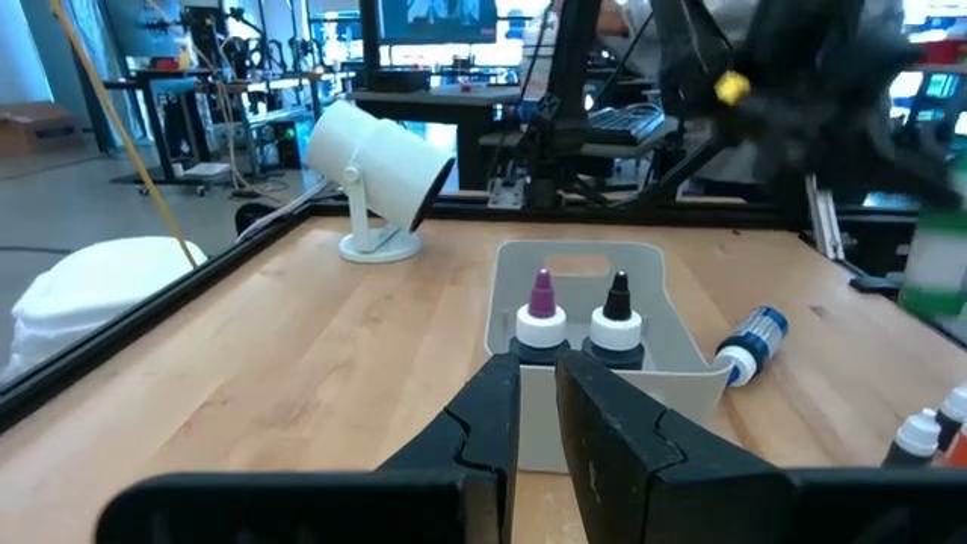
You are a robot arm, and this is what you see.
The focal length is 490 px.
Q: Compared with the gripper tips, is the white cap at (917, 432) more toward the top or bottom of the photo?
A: bottom
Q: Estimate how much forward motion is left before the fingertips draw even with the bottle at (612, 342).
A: 0.144 meters
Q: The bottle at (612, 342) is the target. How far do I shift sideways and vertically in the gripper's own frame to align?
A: 0.058 meters to the right, then 0.069 meters down
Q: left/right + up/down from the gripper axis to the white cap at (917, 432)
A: 0.235 meters to the right, then 0.122 meters down
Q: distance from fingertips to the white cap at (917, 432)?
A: 0.297 meters
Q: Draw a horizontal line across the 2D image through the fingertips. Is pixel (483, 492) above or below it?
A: below
